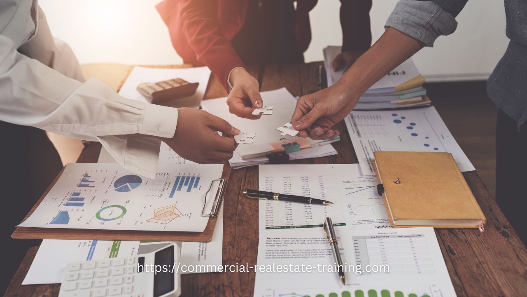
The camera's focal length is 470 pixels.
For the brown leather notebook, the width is 123 mm.
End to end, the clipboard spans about 298 mm.
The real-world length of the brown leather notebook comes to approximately 189 mm.
